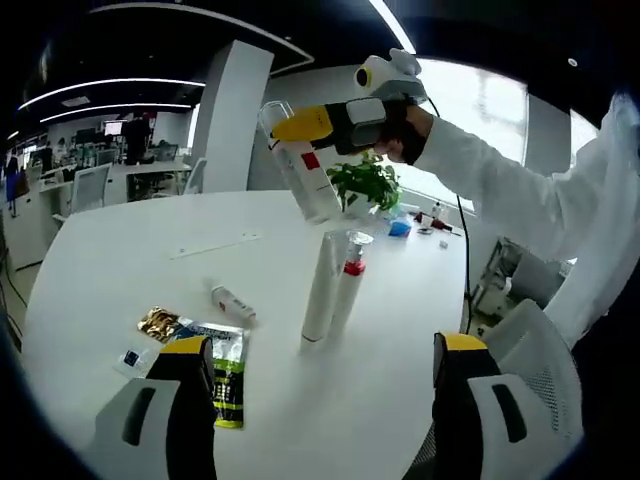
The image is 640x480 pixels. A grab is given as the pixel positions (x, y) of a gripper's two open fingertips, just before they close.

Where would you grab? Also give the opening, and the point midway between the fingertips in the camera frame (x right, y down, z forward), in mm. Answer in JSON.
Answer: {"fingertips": [[215, 316], [243, 299]], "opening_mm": 66, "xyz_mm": [-155, 111, 313]}

